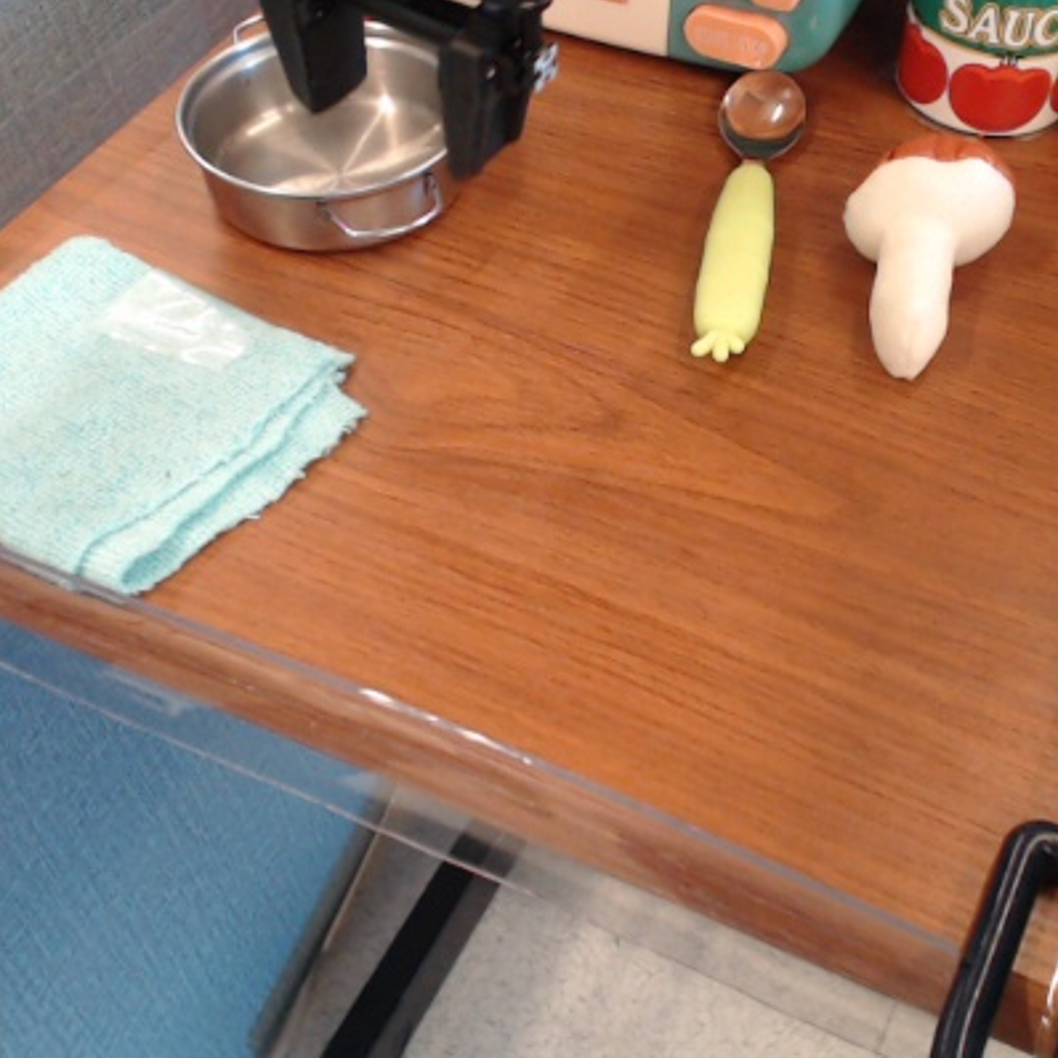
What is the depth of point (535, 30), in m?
0.448
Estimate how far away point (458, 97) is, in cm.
44.3
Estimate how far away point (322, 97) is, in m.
0.491
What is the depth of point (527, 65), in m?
0.435
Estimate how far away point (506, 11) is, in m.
0.435
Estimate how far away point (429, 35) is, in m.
0.449
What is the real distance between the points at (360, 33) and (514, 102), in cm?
6.2
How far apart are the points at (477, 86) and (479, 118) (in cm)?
1.1
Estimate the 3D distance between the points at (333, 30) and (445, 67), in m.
0.063
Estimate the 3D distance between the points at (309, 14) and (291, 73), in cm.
2.0
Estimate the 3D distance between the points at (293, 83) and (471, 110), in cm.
7.4
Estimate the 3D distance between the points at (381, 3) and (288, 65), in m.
0.044
